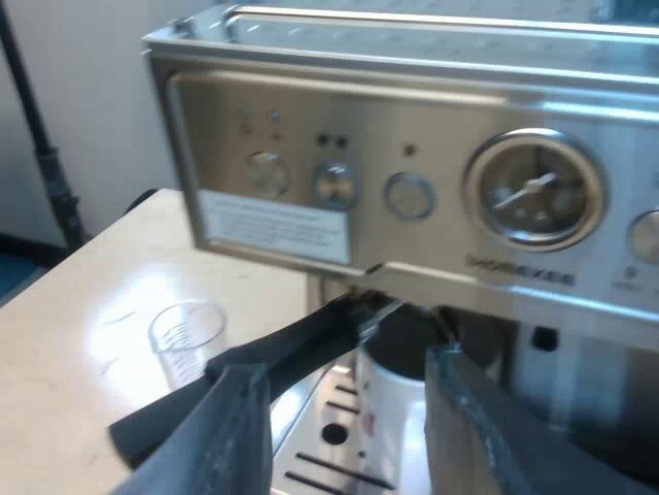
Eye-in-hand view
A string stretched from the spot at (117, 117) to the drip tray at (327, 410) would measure 108.8 centimeters.
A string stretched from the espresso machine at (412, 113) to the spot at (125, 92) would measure 119.9 centimeters.
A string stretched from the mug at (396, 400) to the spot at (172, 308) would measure 18.6 centimeters.
